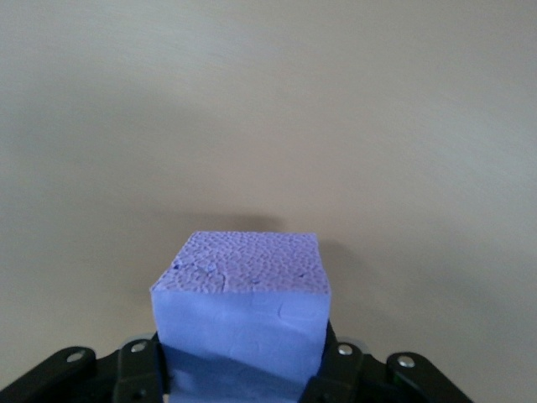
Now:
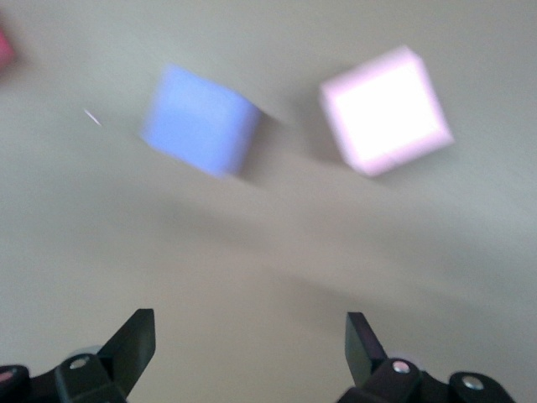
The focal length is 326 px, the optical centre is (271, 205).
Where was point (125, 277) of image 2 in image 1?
[13, 57]
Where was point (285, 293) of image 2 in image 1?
[284, 90]
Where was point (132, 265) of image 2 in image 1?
[27, 35]
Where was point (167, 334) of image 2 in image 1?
[83, 162]
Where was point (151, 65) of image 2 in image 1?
out of view
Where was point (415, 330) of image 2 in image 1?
[491, 162]
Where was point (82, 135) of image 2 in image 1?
out of view
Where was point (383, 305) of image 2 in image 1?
[444, 116]
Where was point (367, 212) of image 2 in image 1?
out of view
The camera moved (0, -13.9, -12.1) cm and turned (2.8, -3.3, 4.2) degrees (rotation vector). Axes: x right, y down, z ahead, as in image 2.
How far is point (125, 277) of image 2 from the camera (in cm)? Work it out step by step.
Match in image 1: (13, 57)
Lens distortion: small
Corrected for the turn = (13, 57) rotated by (-2.8, 3.3, -4.2) degrees = (38, 99)
Parallax in y = 99 - 277 = -178 px
Pixels from centre = 99 - 205 = -106 px
Depth = (focal length * move down - pixels from centre * move ahead) / parallax = (326 * (-13.9) - (-106) * (-12.1)) / (-178) = (-4531.4 - 1282.6) / (-178) = -5814 / (-178) = 32.7 cm
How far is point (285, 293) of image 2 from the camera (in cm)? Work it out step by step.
Match in image 1: (284, 90)
Lens distortion: small
Corrected for the turn = (284, 90) rotated by (-2.8, 3.3, -4.2) degrees = (295, 106)
Parallax in y = 106 - 293 = -187 px
Pixels from centre = 106 - 205 = -99 px
Depth = (focal length * move down - pixels from centre * move ahead) / parallax = (326 * (-13.9) - (-99) * (-12.1)) / (-187) = (-4531.4 - 1197.9) / (-187) = -5729.3 / (-187) = 30.6 cm
